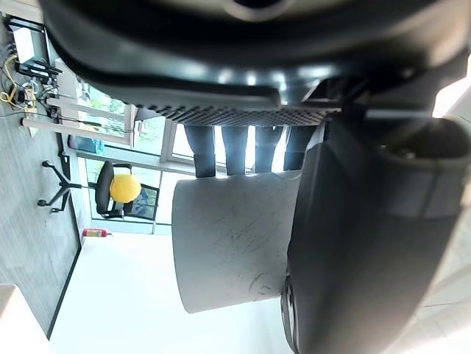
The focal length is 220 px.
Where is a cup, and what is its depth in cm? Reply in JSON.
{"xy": [231, 243], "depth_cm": 9.9}
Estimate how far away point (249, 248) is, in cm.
9.8
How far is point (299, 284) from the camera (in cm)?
7.0
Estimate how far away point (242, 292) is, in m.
0.10
